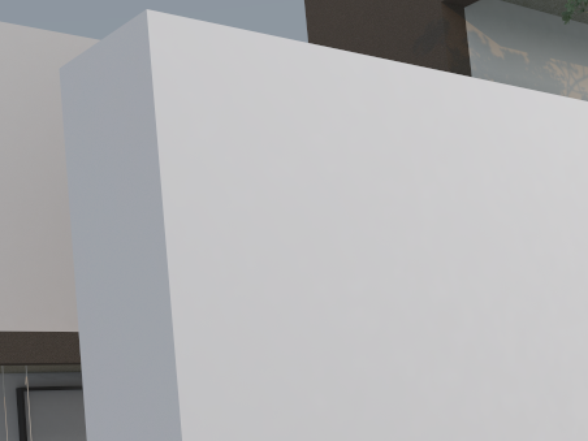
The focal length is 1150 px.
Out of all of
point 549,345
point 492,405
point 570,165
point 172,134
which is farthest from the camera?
point 570,165

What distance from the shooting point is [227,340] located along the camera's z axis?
124 inches

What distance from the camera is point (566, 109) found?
4441mm

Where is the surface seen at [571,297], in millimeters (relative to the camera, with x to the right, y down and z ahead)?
(992, 280, 4224)

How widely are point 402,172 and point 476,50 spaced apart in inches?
294

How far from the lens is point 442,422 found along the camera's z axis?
364 centimetres

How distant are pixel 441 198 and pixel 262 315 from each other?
91 centimetres

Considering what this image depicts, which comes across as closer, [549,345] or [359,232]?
[359,232]

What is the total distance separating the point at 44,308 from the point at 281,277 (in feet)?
27.8

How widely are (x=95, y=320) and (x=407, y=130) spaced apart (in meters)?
1.21

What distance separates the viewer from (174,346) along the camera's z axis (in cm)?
303

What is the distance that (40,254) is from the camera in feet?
37.8

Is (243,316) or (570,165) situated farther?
(570,165)

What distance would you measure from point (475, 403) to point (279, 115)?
3.76 ft

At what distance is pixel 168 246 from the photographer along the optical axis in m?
3.09

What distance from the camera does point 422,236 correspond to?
3766 millimetres

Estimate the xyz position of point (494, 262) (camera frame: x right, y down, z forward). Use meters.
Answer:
(0.68, 0.15, 3.98)

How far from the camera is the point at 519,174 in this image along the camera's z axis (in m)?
4.17

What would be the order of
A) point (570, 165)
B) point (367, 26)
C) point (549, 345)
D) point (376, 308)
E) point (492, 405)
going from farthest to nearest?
point (367, 26) > point (570, 165) > point (549, 345) > point (492, 405) > point (376, 308)

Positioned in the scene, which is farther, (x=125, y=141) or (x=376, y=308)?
(x=376, y=308)

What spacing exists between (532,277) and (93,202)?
1.61m

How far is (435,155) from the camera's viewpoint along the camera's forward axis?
3893 millimetres

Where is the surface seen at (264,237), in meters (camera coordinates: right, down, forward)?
(-0.08, 0.05, 3.32)
